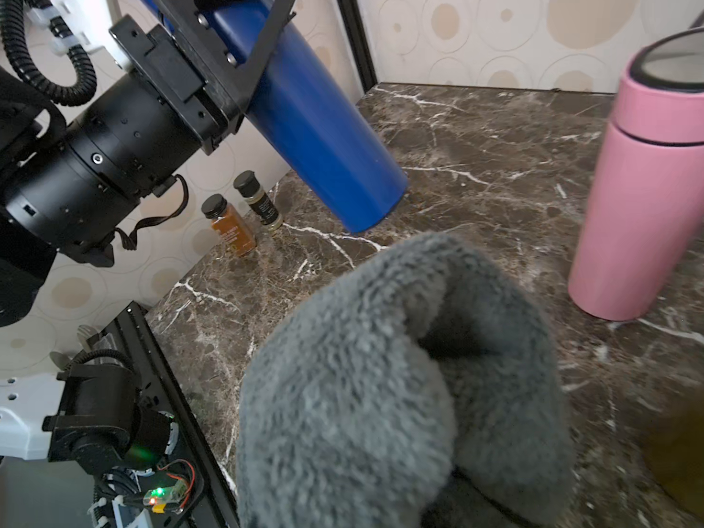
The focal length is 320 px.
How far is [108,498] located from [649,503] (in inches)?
20.56

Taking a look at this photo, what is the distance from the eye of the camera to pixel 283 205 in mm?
622

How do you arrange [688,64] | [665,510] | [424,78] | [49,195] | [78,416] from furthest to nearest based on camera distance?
1. [424,78]
2. [78,416]
3. [665,510]
4. [688,64]
5. [49,195]

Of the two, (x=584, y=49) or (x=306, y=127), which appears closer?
(x=306, y=127)

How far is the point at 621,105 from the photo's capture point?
20.3 cm

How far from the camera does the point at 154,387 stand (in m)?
0.454

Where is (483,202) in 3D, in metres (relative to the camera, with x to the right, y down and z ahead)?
(0.180, -0.080, 0.467)

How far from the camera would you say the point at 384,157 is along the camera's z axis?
24.0 cm

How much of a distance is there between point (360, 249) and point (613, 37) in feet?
1.487

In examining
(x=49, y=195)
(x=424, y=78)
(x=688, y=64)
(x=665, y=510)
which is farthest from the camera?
(x=424, y=78)

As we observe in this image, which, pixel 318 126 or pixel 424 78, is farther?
pixel 424 78

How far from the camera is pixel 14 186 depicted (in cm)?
15.6

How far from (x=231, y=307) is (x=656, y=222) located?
1.611ft

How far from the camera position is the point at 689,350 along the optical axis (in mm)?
307

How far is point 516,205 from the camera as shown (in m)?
0.446

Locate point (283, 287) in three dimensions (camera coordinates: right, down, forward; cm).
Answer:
(-10.9, 3.4, 49.7)

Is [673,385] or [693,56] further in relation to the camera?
[673,385]

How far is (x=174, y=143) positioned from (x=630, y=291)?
0.367 m

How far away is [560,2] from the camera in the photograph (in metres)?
0.497

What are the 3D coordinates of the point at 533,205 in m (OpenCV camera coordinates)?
(0.230, -0.070, 0.439)

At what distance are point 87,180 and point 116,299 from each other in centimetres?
53.3

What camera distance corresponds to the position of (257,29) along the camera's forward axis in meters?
0.175

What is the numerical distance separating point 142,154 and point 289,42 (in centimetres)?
10.9
